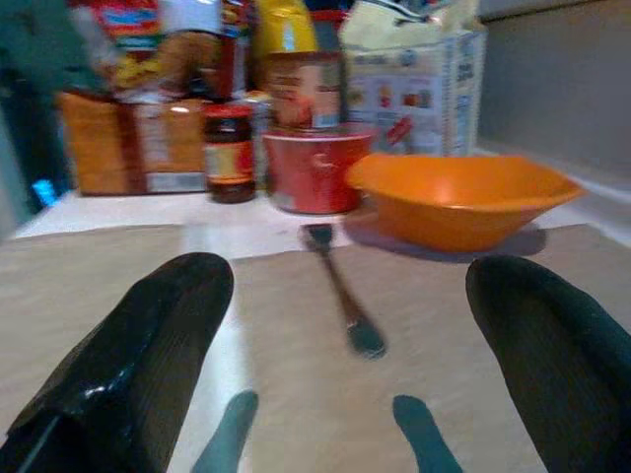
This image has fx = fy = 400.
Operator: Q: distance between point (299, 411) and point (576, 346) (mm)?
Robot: 142 mm
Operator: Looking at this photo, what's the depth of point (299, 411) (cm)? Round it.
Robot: 18 cm
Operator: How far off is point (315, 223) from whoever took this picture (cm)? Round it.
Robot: 41 cm
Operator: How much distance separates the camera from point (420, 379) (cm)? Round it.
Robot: 20 cm
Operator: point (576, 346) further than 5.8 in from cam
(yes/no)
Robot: No
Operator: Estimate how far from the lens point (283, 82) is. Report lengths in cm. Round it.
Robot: 44 cm
